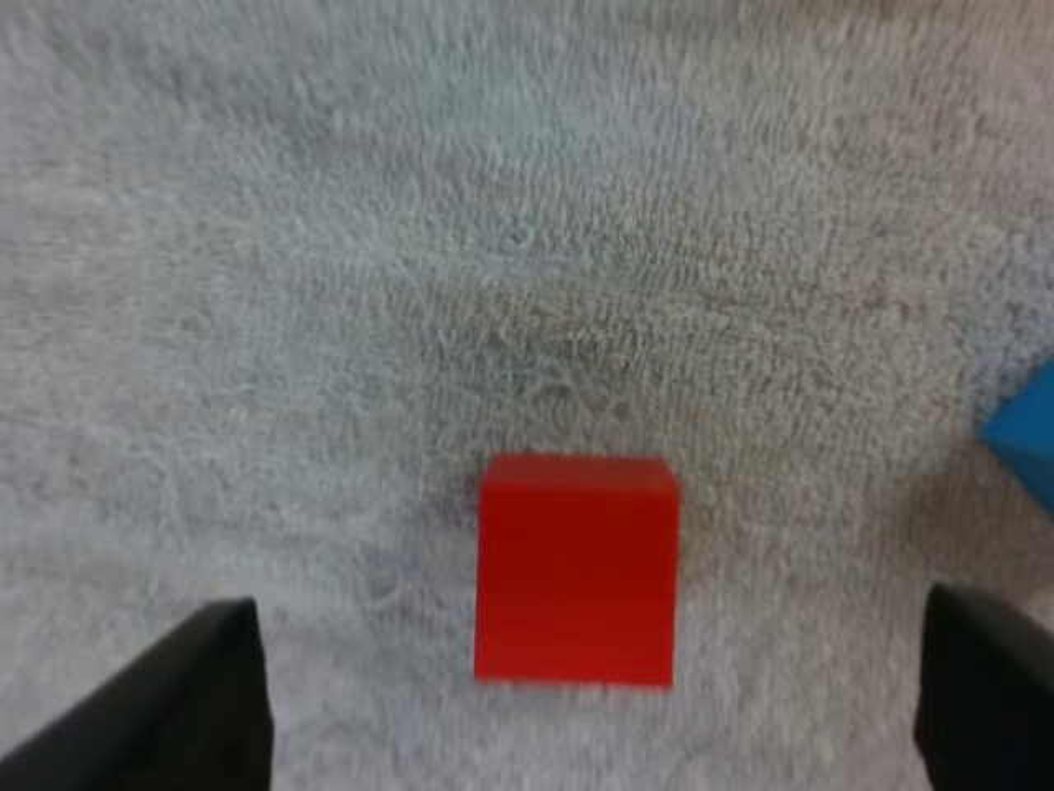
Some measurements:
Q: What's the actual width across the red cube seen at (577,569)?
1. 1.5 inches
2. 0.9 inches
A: 1. 1.5 inches
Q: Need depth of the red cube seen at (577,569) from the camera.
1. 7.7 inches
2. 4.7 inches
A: 1. 7.7 inches
